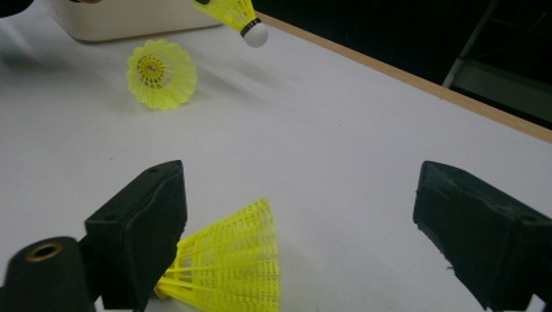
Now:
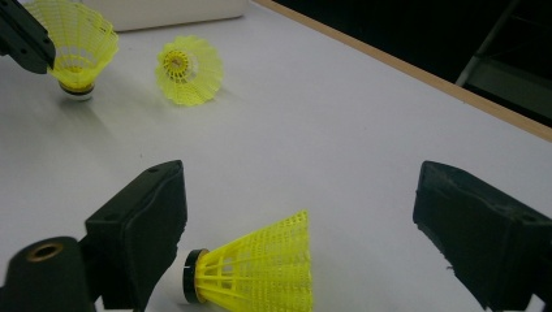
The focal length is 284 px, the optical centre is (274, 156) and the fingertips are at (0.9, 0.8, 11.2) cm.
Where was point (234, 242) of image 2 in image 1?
[194, 234]
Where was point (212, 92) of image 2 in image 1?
[187, 96]
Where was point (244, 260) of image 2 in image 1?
[203, 251]
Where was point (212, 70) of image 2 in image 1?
[186, 74]
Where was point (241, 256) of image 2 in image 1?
[200, 247]
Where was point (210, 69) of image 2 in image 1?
[183, 73]
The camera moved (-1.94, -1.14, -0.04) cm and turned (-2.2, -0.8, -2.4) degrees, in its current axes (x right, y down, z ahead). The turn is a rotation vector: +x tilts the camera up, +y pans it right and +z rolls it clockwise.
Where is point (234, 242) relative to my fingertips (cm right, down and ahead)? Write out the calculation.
In image 1: (194, 234)
Lens distortion: small
With the camera's turn undone = (194, 234) rotated by (2.2, 0.8, 2.4) degrees = (196, 219)
Shift in x = 196 - 234 = -38 px
Pixels from centre = 196 - 274 = -78 px
Depth = (focal length * move right - pixels from centre * move ahead) / shift = (284 * (-1.94) - (-78) * (-0.04)) / (-38) = (-550.96 - 3.12) / (-38) = -554.08 / (-38) = 14.6 cm
Right of the camera = (x - centre x) * depth / focal length = (234 - 274) * 14.6 / 284 = -2.1 cm
Down from the camera = (y - centre y) * depth / focal length = (242 - 156) * 14.6 / 284 = 4.4 cm
From the fingertips = (right, down, depth) - fingertips = (-2.1, 4.4, 14.6) - (0.9, 0.8, 11.2) = (-3.0, 3.6, 3.4) cm
Between the fingers? no
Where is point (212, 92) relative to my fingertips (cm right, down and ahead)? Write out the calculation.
In image 1: (187, 96)
Lens distortion: small
With the camera's turn undone = (187, 96) rotated by (2.2, 0.8, 2.4) degrees = (193, 81)
Shift in x = 193 - 212 = -19 px
Pixels from centre = 193 - 274 = -81 px
Depth = (focal length * move right - pixels from centre * move ahead) / shift = (284 * (-1.94) - (-81) * (-0.04)) / (-19) = (-550.96 - 3.24) / (-19) = -554.2 / (-19) = 29.2 cm
Right of the camera = (x - centre x) * depth / focal length = (212 - 274) * 29.2 / 284 = -6.4 cm
Down from the camera = (y - centre y) * depth / focal length = (92 - 156) * 29.2 / 284 = -6.6 cm
From the fingertips = (right, down, depth) - fingertips = (-6.4, -6.6, 29.2) - (0.9, 0.8, 11.2) = (-7.3, -7.4, 18.0) cm
Between the fingers? no
